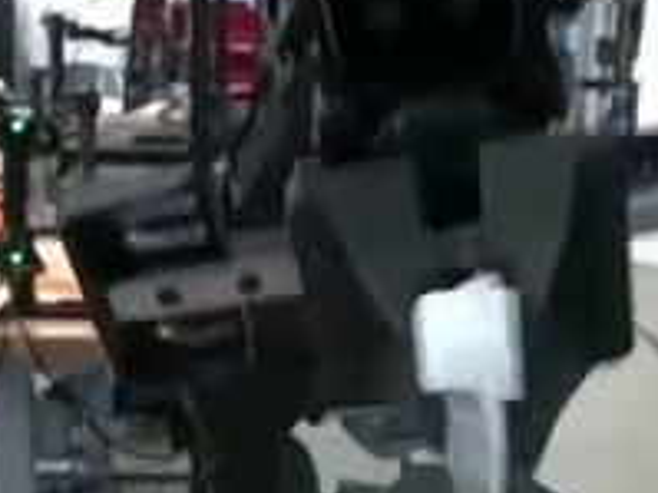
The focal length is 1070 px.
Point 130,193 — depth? 0.253m
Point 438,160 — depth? 0.248m
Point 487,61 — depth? 0.244m
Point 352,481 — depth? 2.882m
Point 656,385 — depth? 4.287m
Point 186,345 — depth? 0.263m
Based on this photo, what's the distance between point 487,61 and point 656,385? 4.287m
